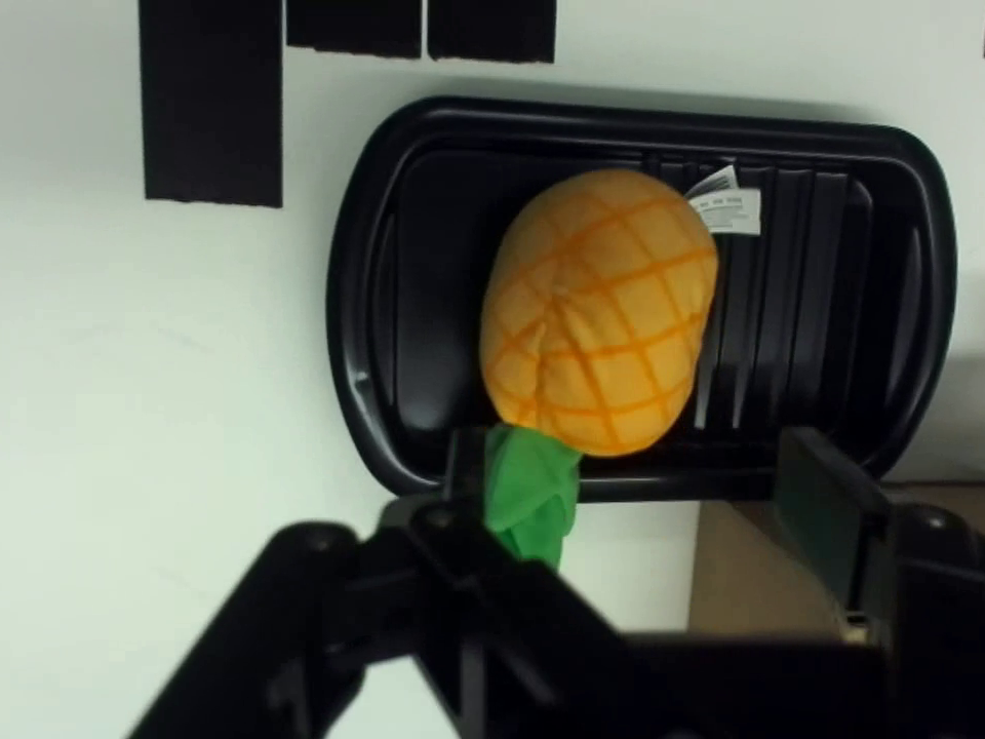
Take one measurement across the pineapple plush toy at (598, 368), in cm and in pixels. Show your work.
True size ≈ 7.5 cm
Edges: (481, 342), (691, 390)
Size in the image = sqrt((691 - 481)^2 + (390 - 342)^2) = 215 px
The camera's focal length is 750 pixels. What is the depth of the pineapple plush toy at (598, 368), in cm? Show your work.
Depth = focal length * true size / size in the image = 750 * 7.5 / 215 = 26.2 cm
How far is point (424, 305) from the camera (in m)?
0.30
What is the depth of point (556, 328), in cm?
24.9
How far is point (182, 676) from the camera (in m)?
0.09
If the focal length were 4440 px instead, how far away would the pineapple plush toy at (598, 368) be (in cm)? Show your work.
Depth = focal length * true size / size in the image = 4440 * 7.5 / 215 = 154.9 cm
